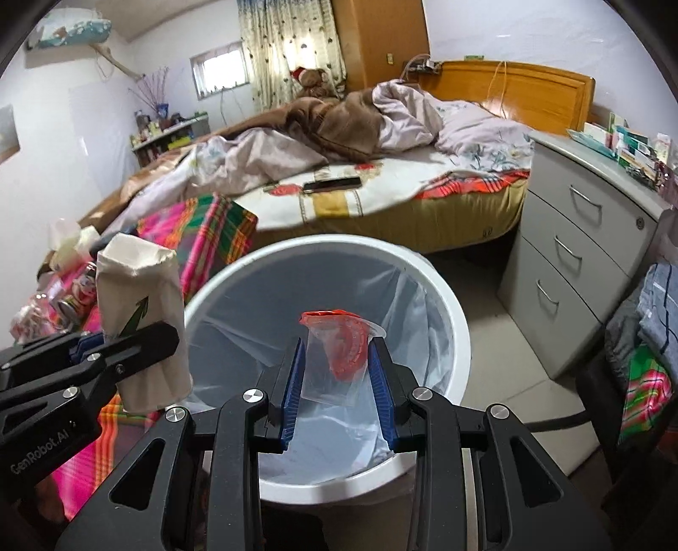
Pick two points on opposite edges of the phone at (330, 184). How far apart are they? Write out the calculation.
True size ≈ 15.9 cm
Edge pixels: (302, 188), (361, 181)
Apparent size = √((361 − 302)² + (188 − 181)²) = 59 px
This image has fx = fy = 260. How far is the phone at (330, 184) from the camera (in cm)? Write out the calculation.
Distance = focal length × true size ÷ apparent size = 260 × 15.9 ÷ 59 = 70.1 cm
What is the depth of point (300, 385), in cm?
9.6
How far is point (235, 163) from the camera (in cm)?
69.1
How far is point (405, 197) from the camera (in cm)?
57.4
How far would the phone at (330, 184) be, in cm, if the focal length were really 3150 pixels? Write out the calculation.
Distance = focal length × true size ÷ apparent size = 3150 × 15.9 ÷ 59 = 848.9 cm
